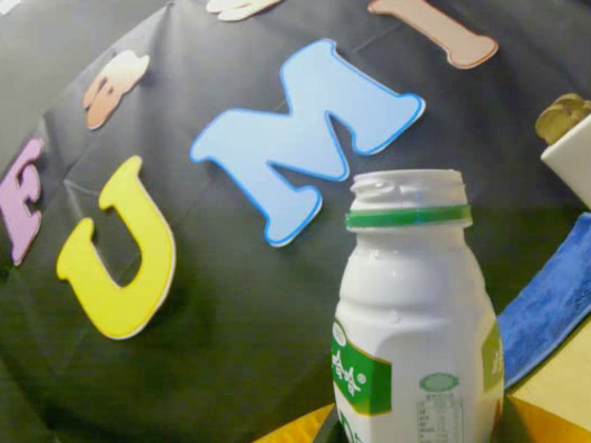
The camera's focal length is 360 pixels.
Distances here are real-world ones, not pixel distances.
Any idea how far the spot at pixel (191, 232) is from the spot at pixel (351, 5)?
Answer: The distance is about 651 millimetres.
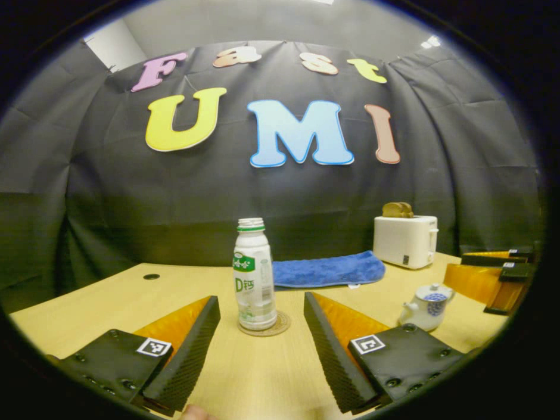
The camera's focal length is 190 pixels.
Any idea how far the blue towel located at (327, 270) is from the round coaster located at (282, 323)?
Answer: The distance is about 236 millimetres.
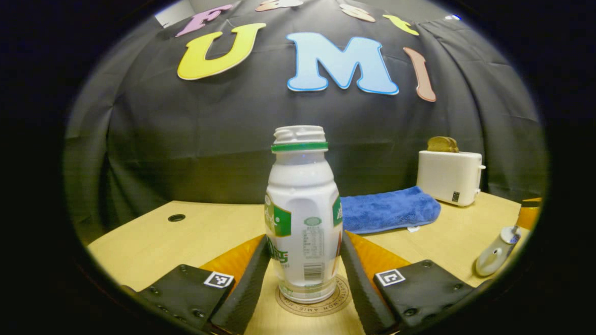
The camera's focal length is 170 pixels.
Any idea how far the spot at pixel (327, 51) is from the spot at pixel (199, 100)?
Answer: The distance is about 459 millimetres.
